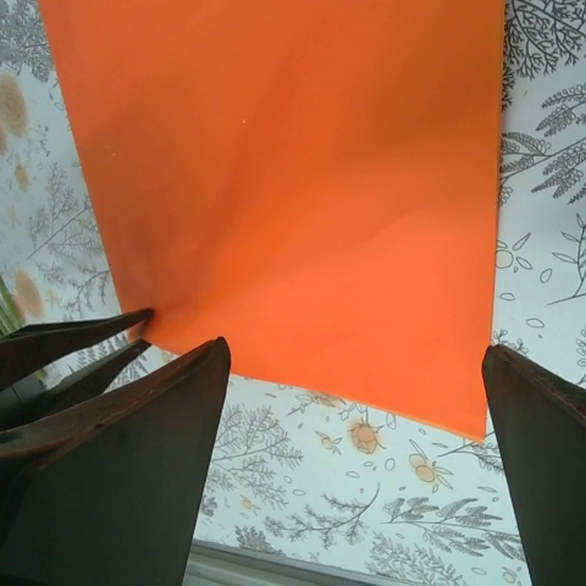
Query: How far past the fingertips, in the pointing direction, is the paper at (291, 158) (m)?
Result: ~0.115 metres
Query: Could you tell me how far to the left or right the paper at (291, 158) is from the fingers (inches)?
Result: left 1.3 inches
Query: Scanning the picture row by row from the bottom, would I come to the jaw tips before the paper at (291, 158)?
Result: yes
